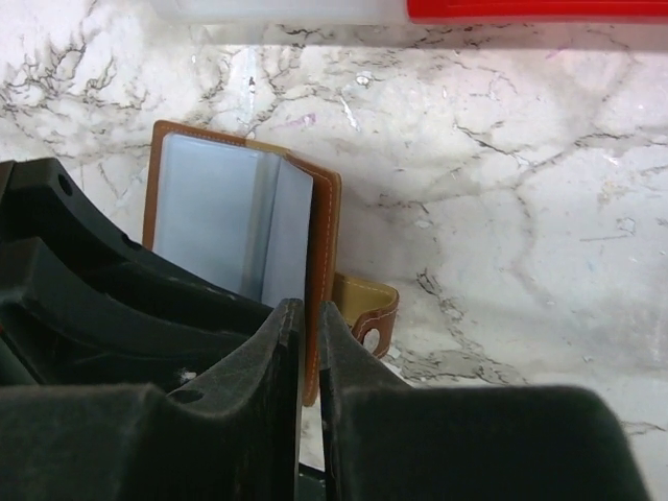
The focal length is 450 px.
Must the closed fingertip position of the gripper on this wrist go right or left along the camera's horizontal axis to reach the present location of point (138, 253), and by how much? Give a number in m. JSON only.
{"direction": "left", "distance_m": 0.068}

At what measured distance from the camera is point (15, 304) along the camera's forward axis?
10.8 cm

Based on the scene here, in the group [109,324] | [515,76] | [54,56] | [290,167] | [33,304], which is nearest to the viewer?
[33,304]

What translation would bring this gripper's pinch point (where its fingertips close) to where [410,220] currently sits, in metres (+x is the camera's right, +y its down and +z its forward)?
(0.044, -0.034, 0.068)

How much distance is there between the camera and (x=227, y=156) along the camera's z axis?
0.233m

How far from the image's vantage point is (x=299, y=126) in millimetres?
230

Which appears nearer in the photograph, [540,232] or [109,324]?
[109,324]

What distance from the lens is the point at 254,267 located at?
0.235m

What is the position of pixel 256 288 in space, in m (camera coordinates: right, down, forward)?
(-0.041, 0.020, 0.237)

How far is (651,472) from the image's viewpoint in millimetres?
196

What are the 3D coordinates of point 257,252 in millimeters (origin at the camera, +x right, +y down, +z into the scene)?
(-39, 1, 233)

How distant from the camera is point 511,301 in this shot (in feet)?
0.677

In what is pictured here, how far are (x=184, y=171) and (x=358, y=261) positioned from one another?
0.105 metres

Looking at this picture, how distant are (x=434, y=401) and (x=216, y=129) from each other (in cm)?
23.9

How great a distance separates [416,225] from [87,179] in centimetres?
21.4

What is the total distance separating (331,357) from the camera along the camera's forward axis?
3.72 inches

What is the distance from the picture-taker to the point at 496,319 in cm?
21.0

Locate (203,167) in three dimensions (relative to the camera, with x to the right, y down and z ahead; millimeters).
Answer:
(-69, -44, 238)

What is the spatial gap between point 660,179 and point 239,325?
7.18 inches

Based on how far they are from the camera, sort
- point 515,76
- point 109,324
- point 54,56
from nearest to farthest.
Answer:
point 109,324 < point 515,76 < point 54,56

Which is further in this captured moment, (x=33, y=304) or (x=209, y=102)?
(x=209, y=102)

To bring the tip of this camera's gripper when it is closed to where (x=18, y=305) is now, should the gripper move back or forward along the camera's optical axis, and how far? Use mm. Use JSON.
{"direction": "back", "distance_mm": 41}

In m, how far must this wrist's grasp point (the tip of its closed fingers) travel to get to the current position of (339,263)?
0.087

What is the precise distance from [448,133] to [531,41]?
0.048 metres

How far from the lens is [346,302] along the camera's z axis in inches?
7.91

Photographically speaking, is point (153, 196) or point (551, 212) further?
point (153, 196)

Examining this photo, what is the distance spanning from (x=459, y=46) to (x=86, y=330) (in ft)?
0.596
